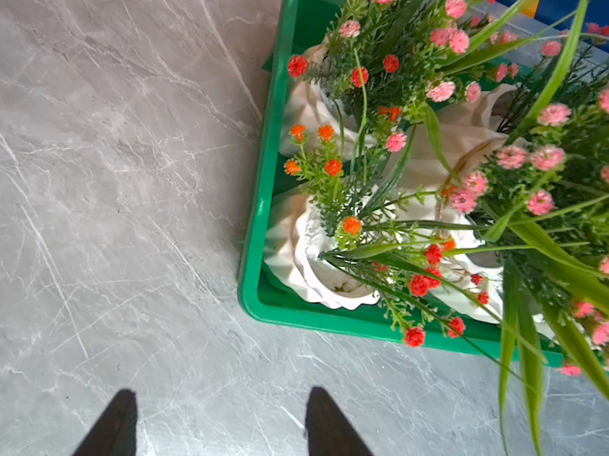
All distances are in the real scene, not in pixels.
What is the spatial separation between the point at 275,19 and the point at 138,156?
0.182 meters

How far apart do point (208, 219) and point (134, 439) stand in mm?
236

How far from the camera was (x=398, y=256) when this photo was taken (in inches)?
7.94

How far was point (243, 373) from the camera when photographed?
30.9cm

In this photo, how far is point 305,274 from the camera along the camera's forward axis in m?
0.249

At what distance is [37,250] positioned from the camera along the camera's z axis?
0.240 m

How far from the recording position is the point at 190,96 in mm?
300

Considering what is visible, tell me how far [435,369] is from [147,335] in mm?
274

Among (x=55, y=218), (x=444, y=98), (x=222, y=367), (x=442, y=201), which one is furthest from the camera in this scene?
(x=222, y=367)

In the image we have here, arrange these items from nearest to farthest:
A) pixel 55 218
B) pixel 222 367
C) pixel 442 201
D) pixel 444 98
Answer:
pixel 444 98, pixel 442 201, pixel 55 218, pixel 222 367

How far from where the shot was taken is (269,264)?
0.943 feet

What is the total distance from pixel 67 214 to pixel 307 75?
20.2cm

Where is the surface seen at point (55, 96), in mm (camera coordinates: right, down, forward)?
(-196, -97, 249)

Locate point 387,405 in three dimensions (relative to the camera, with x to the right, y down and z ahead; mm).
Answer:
(70, 150, 369)

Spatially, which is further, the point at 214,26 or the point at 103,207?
the point at 214,26

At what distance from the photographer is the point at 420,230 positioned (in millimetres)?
228

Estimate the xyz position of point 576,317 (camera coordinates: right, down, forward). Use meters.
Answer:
(0.124, 0.039, 0.210)

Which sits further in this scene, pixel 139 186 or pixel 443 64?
pixel 139 186

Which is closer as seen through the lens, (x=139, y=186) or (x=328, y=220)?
(x=328, y=220)

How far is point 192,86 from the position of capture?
0.301 metres

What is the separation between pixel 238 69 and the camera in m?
0.321

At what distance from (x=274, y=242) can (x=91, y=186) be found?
0.491ft

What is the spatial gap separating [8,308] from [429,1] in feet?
1.067
